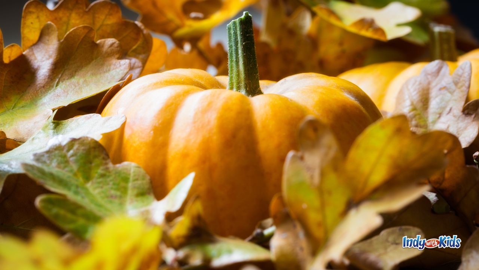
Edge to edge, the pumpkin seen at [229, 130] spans 9.6cm.
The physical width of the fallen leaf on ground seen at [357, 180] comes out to 4.8cm.
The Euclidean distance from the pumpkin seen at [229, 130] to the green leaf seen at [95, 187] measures 5.0cm.
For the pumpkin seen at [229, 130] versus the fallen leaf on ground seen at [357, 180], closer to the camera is the fallen leaf on ground.
